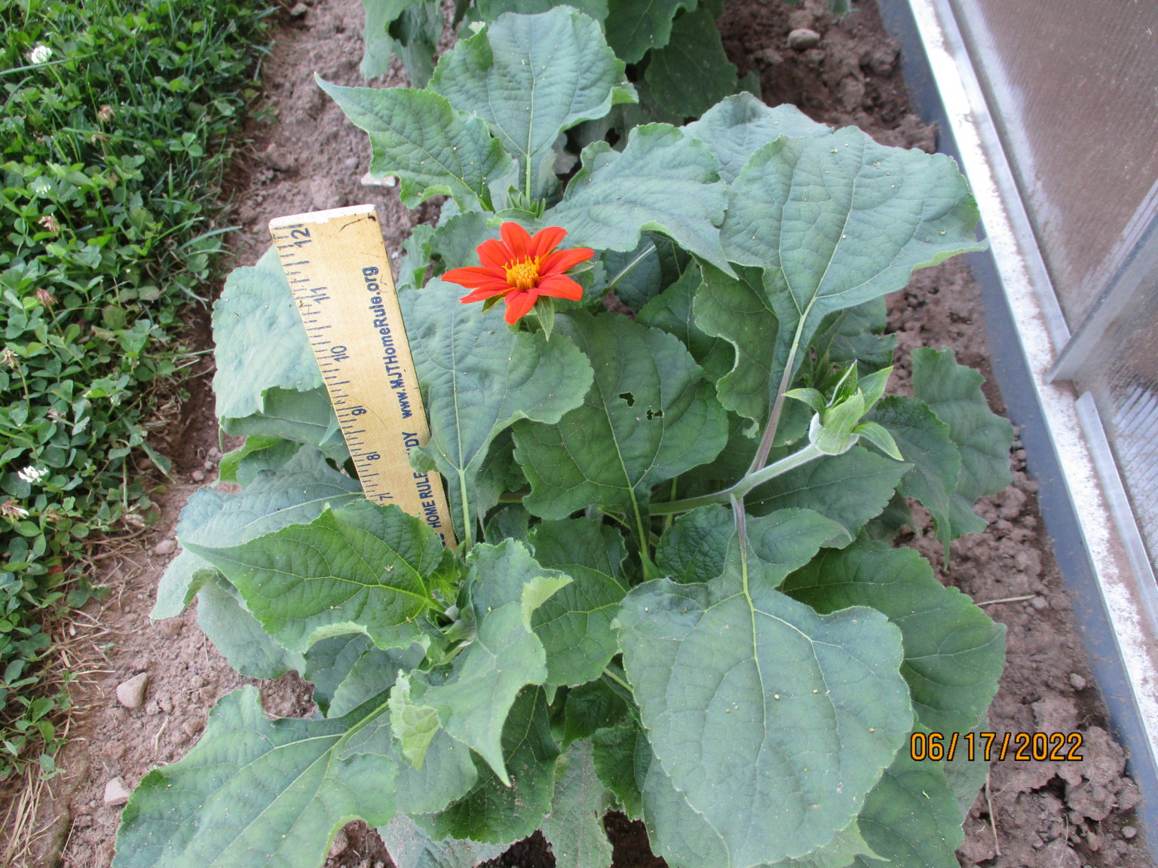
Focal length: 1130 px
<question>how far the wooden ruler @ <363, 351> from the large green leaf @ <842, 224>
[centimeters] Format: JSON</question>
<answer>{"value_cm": 24.0}</answer>
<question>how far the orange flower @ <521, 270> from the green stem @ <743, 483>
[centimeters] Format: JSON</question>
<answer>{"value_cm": 16.6}</answer>
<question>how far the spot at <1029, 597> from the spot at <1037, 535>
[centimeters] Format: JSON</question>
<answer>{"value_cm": 4.9}</answer>
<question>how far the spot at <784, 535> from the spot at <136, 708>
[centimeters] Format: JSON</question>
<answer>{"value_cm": 44.4}</answer>
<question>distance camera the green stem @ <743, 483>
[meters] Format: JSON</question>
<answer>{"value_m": 0.570}</answer>
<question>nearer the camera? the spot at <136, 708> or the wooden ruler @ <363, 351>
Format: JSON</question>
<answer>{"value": "wooden ruler @ <363, 351>"}</answer>
